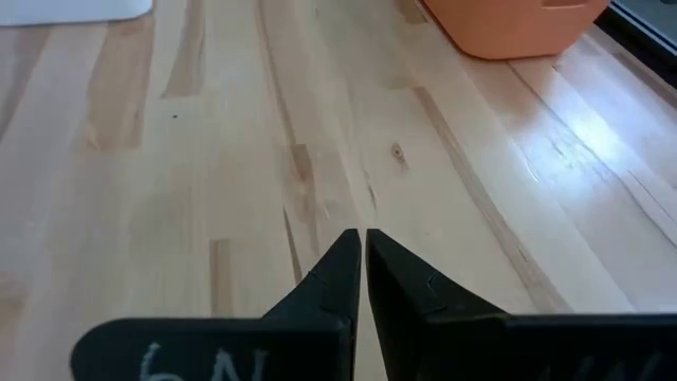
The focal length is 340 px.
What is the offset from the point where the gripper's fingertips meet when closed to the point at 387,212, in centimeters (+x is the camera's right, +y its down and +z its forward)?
(2.1, -0.3, 10.2)

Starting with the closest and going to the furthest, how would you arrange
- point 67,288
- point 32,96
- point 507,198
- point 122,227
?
point 67,288, point 122,227, point 507,198, point 32,96

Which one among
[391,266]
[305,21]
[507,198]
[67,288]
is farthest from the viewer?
[305,21]

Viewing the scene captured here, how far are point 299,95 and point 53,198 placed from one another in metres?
0.17

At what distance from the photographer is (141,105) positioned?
10.00 inches

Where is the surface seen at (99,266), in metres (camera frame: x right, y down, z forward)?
(-0.125, 0.042, 0.180)

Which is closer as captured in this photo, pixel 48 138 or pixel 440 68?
pixel 48 138

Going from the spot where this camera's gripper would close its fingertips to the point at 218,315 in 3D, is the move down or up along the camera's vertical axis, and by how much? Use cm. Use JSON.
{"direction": "down", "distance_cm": 4.5}

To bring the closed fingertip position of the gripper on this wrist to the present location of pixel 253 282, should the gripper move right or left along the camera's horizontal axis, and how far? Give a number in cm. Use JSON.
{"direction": "left", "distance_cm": 5.4}

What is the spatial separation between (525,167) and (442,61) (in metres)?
0.13

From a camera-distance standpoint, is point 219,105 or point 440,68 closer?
point 219,105

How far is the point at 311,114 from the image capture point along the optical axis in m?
0.26

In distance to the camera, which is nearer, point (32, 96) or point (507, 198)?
point (507, 198)

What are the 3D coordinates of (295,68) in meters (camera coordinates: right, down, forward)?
(-0.034, -0.101, 0.291)

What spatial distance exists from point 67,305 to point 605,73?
440 millimetres

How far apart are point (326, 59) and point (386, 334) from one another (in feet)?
0.86

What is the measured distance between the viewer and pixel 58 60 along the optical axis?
279 mm

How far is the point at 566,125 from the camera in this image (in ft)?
0.88

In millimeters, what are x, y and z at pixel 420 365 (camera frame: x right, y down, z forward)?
(16, 33, 63)

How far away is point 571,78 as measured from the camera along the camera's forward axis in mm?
305

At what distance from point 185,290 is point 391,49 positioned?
0.26 meters

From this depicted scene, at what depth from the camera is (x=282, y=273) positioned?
7.25 inches

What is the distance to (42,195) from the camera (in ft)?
0.67

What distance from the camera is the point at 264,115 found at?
255 millimetres

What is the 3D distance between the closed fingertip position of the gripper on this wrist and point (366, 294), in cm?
8.0

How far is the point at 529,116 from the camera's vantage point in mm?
271

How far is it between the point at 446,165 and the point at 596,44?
0.815ft
